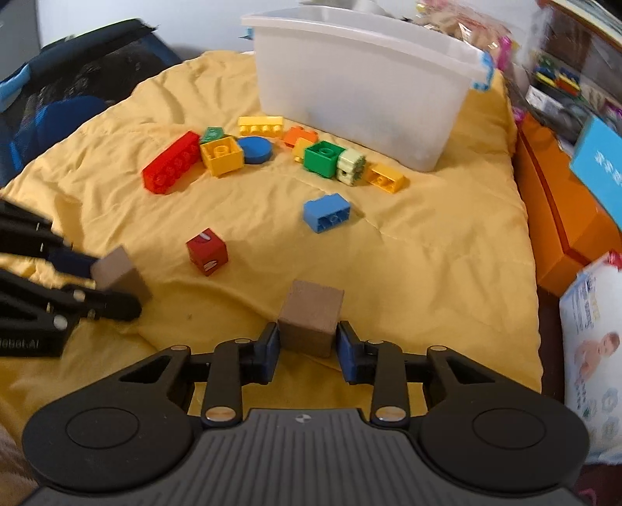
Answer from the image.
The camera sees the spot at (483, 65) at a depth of 0.184 metres.
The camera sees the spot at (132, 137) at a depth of 0.282 metres.
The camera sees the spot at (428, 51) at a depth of 0.175 metres.
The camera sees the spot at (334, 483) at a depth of 0.039 metres.
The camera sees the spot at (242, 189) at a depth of 0.240 metres.
